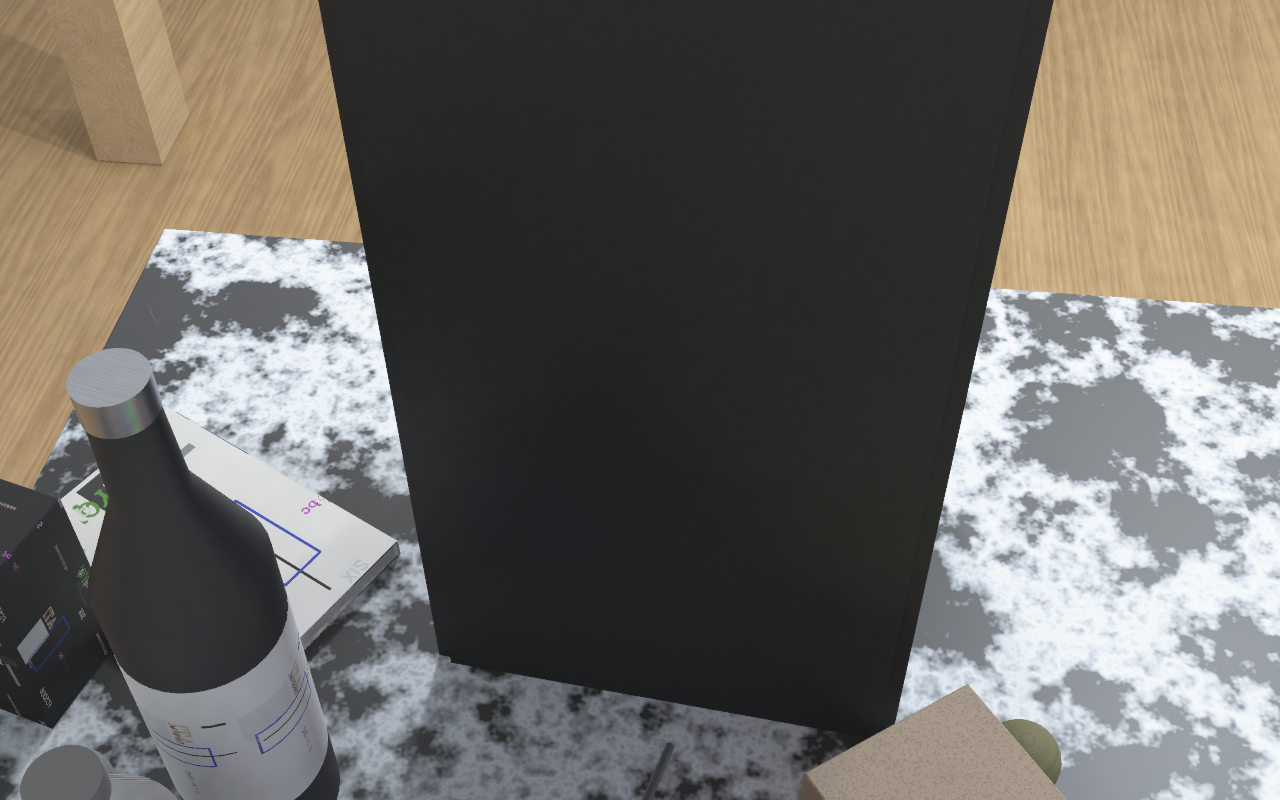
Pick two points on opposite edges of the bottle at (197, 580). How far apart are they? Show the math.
Actual size ≈ 7.4 cm
Edge pixels: (95, 612), (275, 557)
Size in the image = √((275 − 95)² + (612 − 557)²) = 188 px
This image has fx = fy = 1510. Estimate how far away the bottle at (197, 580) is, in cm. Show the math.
Distance = focal length × actual size / size in the image = 1510 × 7.4 / 188 = 59.4 cm
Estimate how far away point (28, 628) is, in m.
0.75
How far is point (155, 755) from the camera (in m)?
0.78
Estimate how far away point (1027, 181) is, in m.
2.33
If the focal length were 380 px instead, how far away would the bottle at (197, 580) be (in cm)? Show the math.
Distance = focal length × actual size / size in the image = 380 × 7.4 / 188 = 15.0 cm
